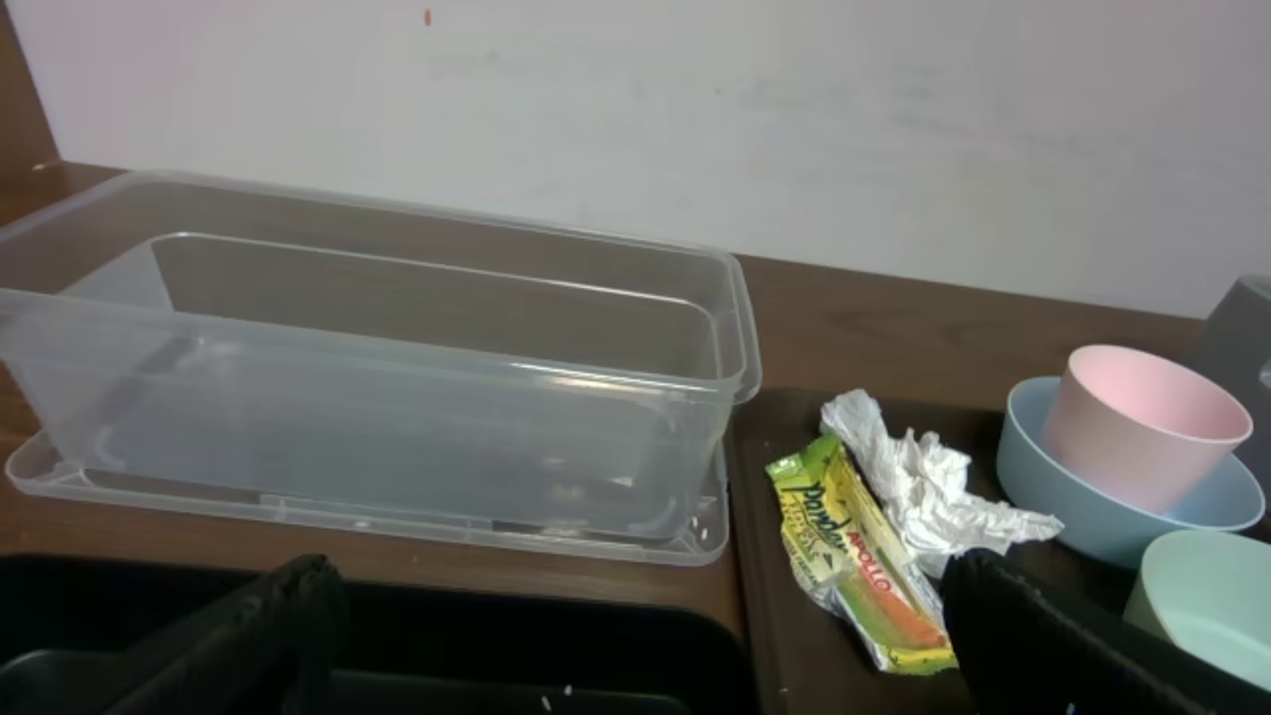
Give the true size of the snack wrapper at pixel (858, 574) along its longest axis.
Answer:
123 mm
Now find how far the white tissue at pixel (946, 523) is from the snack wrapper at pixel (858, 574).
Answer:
57 mm
